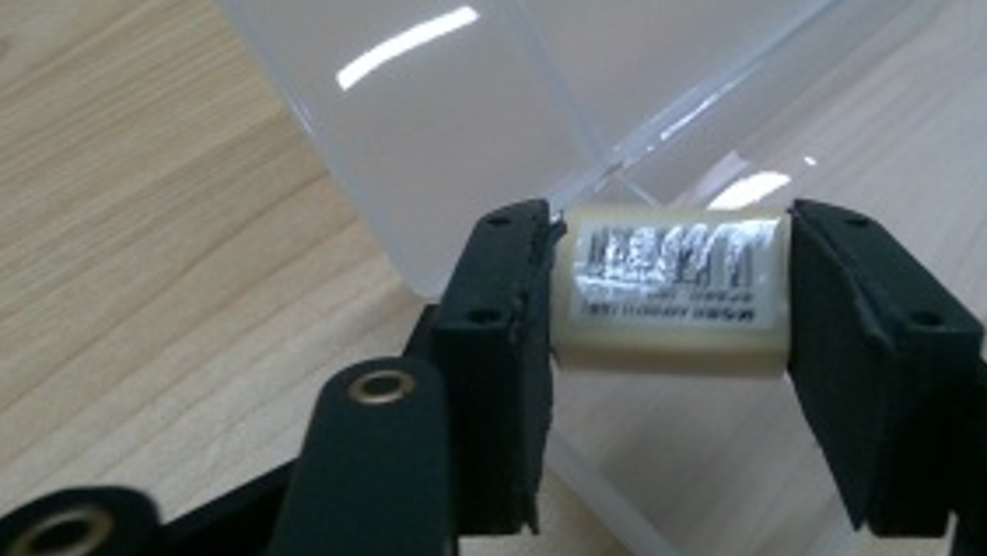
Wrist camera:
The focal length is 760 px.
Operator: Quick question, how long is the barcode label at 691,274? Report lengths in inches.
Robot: 1.0
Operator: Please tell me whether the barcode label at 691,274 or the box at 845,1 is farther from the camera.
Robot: box
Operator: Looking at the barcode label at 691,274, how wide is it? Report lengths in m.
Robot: 0.012
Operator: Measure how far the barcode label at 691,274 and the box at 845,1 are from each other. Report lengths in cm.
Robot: 11.7
